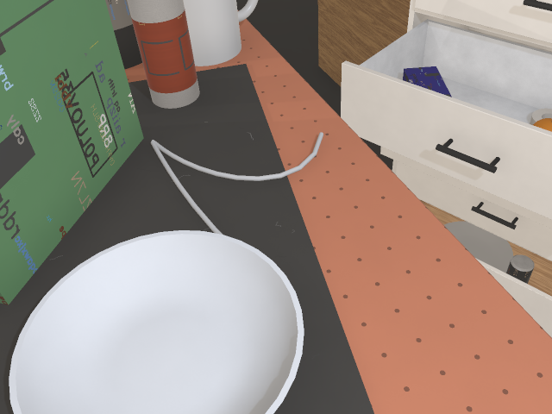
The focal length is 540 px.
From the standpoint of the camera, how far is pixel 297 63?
2.374 meters

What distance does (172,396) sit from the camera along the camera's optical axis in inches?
10.42

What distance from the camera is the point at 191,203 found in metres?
0.369

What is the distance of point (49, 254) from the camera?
34.5cm

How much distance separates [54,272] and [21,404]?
0.107m

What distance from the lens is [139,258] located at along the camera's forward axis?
312mm

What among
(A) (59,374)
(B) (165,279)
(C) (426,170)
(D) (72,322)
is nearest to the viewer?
(A) (59,374)

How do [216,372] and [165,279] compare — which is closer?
[216,372]

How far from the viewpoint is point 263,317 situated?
286 millimetres

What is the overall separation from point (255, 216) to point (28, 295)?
14.7 cm

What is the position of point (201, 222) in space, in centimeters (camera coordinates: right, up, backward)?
(-5.0, -1.1, -35.9)

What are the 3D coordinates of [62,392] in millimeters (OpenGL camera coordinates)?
(-104, -90, -262)

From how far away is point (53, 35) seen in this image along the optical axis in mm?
317

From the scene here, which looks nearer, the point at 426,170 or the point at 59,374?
the point at 59,374

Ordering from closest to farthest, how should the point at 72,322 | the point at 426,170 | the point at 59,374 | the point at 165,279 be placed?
the point at 59,374
the point at 72,322
the point at 165,279
the point at 426,170

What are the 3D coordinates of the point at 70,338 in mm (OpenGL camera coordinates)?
(-108, -69, -284)

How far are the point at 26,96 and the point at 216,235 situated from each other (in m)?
0.133

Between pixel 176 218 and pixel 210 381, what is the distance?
0.128 m

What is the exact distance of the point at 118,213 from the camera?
37.1 cm

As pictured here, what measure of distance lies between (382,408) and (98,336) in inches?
6.00

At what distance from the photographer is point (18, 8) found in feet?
0.946

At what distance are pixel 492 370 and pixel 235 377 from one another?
0.422 ft
